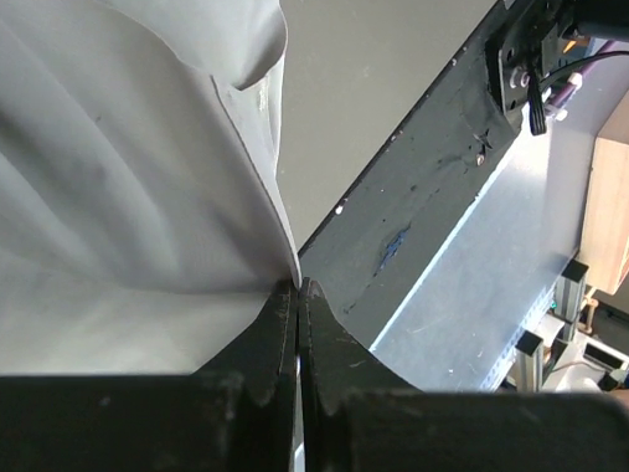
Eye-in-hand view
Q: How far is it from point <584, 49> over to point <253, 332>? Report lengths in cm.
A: 38.5 centimeters
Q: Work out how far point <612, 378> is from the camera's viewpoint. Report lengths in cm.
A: 82.9 centimeters
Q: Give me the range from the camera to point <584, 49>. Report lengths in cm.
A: 37.3 centimeters
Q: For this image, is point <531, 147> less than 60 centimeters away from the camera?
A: Yes
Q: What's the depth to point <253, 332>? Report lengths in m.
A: 0.101 meters
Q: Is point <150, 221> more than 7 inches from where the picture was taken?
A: No
